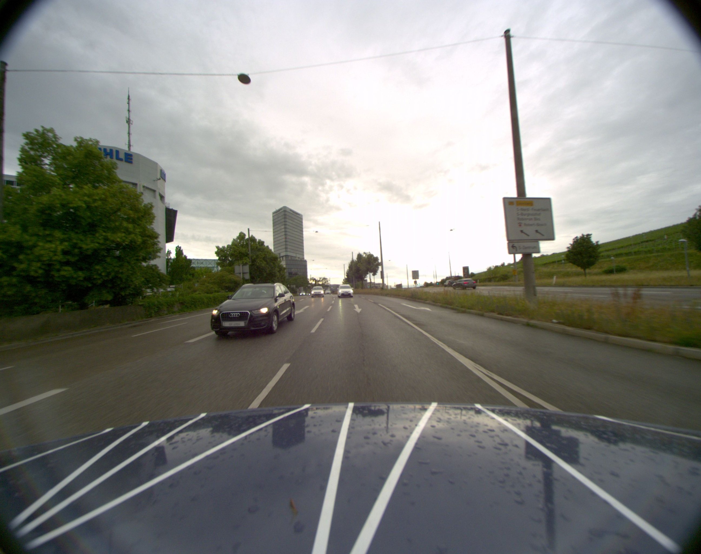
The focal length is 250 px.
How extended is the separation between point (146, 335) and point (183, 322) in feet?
11.2

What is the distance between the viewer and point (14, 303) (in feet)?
35.6

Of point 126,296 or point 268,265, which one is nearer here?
point 126,296

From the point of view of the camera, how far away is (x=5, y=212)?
10377mm

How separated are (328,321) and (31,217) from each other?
491 inches

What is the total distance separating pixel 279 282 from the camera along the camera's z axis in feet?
227

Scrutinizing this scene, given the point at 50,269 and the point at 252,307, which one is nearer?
the point at 252,307

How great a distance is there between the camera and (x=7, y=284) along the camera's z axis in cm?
892

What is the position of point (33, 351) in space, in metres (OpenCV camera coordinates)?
(-10.51, 2.36, 8.14)

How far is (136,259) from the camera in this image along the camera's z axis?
42.4ft

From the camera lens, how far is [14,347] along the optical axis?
815 cm

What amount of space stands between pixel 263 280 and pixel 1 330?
45168mm

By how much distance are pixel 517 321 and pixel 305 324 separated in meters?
7.73

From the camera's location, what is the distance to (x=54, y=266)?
379 inches

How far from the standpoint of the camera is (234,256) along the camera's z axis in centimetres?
3780

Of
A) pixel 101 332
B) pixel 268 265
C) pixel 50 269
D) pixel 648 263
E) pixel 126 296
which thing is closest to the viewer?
pixel 50 269

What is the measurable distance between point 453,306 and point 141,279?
17.6 metres

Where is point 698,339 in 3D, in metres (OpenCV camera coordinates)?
(6.48, 1.12, 4.61)

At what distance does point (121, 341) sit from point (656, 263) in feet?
248

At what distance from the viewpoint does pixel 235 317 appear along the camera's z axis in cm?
692

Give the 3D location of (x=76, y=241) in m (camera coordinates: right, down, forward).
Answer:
(-11.85, -1.62, 10.59)

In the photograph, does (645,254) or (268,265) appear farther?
(645,254)

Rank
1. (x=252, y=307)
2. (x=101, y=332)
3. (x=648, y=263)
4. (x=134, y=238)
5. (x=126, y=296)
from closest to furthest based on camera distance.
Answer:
(x=252, y=307) → (x=101, y=332) → (x=134, y=238) → (x=126, y=296) → (x=648, y=263)
